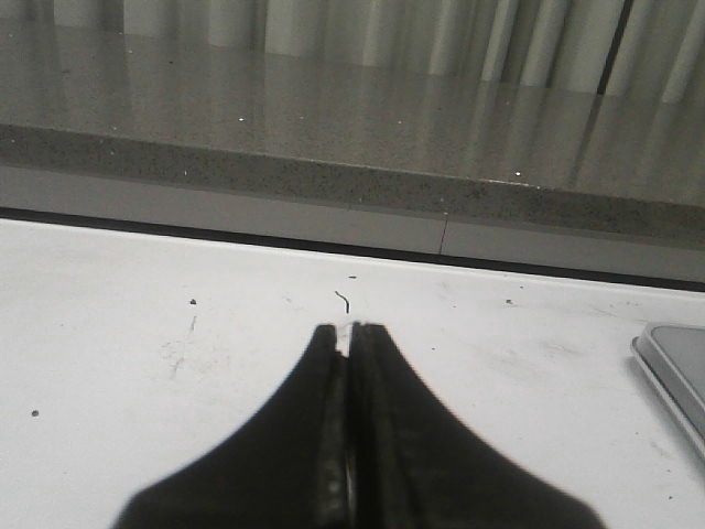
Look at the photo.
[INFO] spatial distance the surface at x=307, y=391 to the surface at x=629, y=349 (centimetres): 43.9
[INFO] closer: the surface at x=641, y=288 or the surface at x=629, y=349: surface at x=629, y=349
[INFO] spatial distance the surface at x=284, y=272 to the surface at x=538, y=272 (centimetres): 26.1
